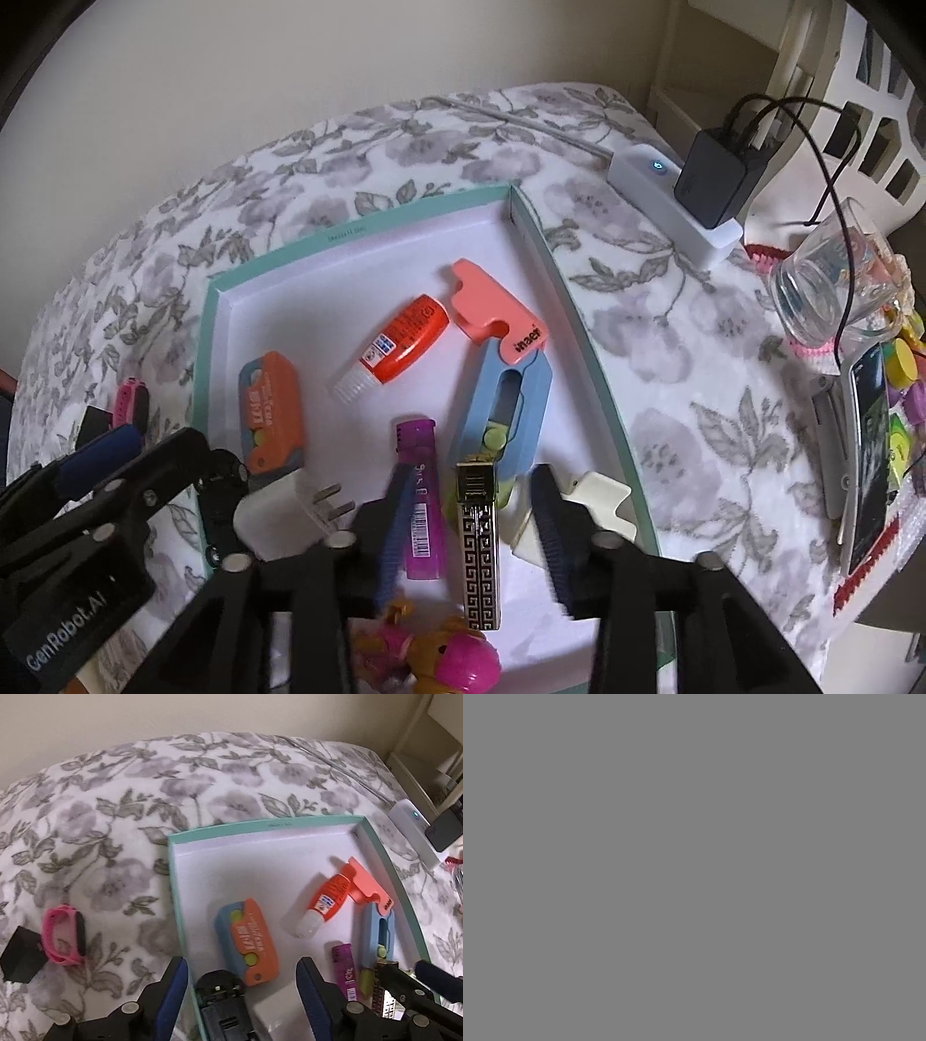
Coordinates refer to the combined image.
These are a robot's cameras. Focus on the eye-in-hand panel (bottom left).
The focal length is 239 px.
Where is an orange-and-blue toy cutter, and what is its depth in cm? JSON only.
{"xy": [247, 940], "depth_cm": 18.5}
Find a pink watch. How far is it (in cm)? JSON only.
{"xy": [65, 940], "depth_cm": 18.9}
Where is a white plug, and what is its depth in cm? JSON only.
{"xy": [277, 1013], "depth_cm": 15.9}
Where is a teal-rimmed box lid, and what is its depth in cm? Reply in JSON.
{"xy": [280, 824], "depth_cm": 23.8}
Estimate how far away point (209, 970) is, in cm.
19.4
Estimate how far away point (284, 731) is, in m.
0.370
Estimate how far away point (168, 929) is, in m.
0.208
